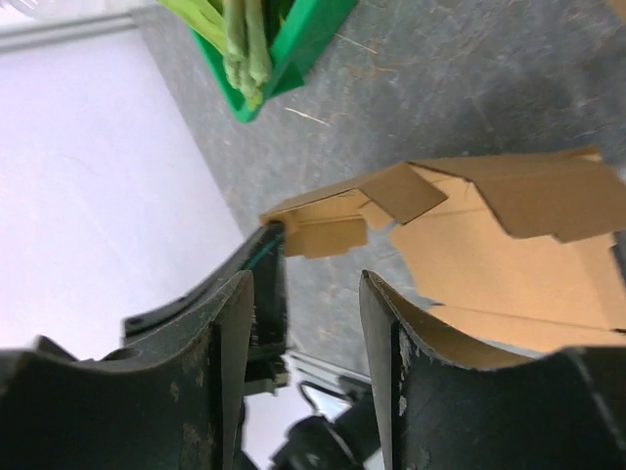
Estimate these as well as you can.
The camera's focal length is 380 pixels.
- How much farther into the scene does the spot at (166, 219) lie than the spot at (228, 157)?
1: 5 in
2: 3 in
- 1
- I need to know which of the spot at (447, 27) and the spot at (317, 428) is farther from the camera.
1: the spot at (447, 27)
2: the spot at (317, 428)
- 2
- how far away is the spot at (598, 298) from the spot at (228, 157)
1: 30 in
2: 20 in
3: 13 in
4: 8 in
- 2
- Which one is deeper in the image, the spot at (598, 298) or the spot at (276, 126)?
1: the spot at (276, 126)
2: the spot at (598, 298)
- 1
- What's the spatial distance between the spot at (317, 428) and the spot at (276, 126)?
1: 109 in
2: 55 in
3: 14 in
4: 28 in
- 3
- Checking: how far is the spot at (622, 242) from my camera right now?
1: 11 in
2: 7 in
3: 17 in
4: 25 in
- 2
